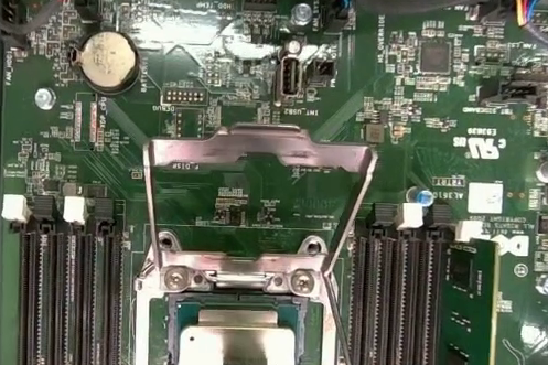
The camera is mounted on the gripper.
Is the coin battery at x=108, y=61 more than 2 inches in width?
Answer: No
Could you estimate how far the cpu cover at x=260, y=135 is from the camera? No need to be exact.
Answer: Approximately 4 inches
How distant is the green memory stick at x=469, y=339 from the cpu cover at x=260, y=135? No need to be exact.
Answer: Approximately 4 inches
